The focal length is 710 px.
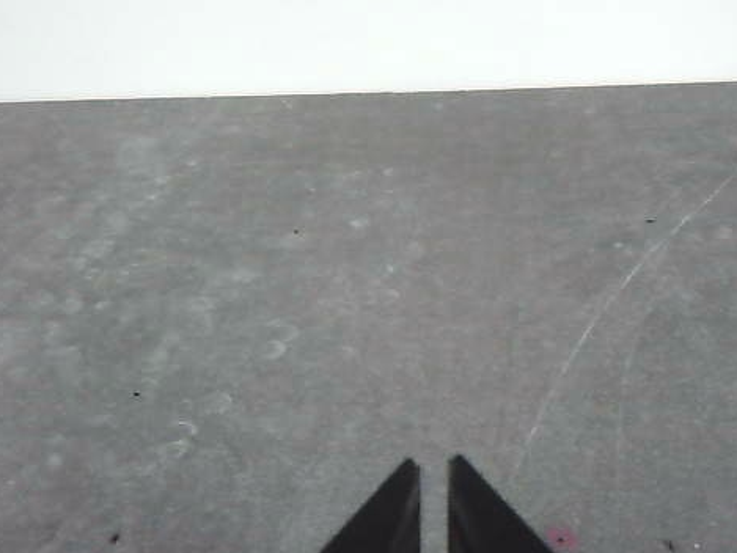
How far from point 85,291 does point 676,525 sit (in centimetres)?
32.9

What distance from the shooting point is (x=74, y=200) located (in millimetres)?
525

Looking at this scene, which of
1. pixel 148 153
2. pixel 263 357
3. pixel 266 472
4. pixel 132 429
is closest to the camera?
pixel 266 472

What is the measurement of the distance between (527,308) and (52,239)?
305 mm

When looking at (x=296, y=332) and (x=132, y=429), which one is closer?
(x=132, y=429)

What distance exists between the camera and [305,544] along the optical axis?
0.251 meters

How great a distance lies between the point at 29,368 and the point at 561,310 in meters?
0.265

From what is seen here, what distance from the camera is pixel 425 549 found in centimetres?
24.5

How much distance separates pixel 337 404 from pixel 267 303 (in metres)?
0.096

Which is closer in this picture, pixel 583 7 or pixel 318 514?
pixel 318 514

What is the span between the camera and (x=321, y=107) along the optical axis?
68.2 centimetres

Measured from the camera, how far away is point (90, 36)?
70.2 cm

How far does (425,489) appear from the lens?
0.882ft

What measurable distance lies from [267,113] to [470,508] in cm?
61.4

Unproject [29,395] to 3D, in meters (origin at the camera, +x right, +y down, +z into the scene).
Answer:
(-0.154, 0.054, 0.336)

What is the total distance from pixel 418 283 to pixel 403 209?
0.323 ft

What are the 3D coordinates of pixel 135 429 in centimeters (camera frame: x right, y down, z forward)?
(-9.9, 6.6, 31.1)

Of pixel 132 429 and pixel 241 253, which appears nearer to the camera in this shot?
pixel 132 429

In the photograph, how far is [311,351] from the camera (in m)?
0.351

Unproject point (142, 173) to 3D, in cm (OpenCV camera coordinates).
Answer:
(-17.1, -7.8, 56.3)

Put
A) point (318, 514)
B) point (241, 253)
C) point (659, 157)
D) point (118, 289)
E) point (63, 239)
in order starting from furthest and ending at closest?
point (659, 157) → point (63, 239) → point (241, 253) → point (118, 289) → point (318, 514)

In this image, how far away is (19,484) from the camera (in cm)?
28.8

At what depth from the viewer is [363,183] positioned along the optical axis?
52.5 cm
